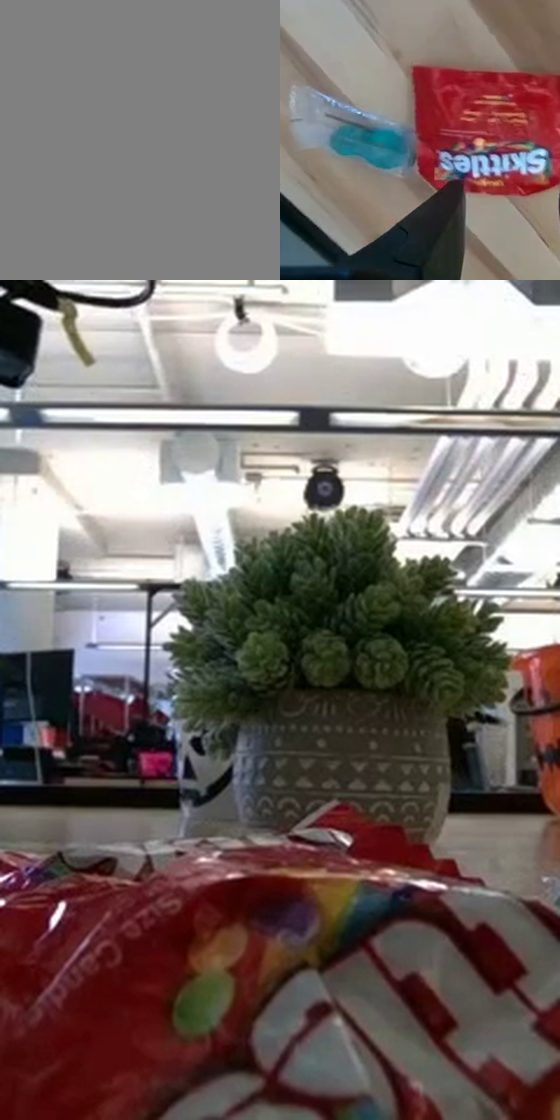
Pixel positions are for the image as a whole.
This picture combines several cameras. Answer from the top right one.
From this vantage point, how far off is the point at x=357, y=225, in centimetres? About 26 centimetres from the camera.
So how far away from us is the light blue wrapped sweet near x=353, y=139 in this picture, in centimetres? 22 centimetres, roughly.
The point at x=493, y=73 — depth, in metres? Close to 0.17 metres.
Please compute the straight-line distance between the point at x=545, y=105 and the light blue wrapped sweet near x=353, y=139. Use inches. Roughly 4 inches.
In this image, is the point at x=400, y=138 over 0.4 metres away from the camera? No.
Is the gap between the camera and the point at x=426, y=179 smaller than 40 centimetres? Yes.
